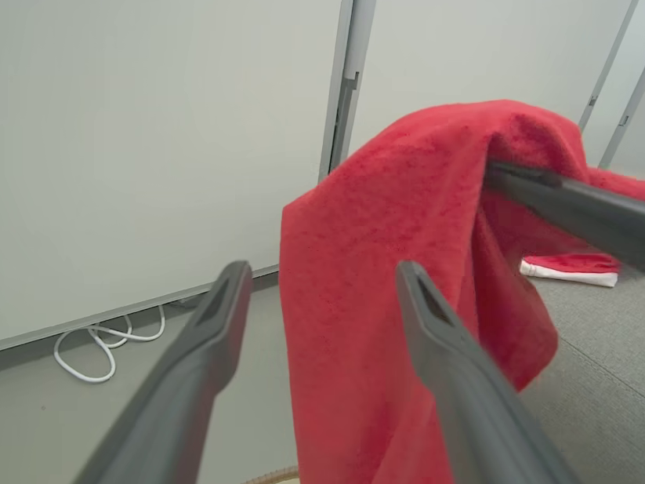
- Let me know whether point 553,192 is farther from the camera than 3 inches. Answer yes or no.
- Yes.
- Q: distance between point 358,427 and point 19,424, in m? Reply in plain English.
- As the crow flies, point 358,427 to point 19,424 is 0.676 metres.
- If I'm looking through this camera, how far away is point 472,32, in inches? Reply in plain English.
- The depth of point 472,32 is 33.9 inches.
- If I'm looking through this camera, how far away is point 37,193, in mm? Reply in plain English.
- In camera coordinates, point 37,193 has a depth of 553 millimetres.
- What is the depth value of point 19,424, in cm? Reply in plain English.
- The camera is separated from point 19,424 by 58.3 centimetres.
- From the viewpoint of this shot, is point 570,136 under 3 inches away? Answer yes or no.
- No.
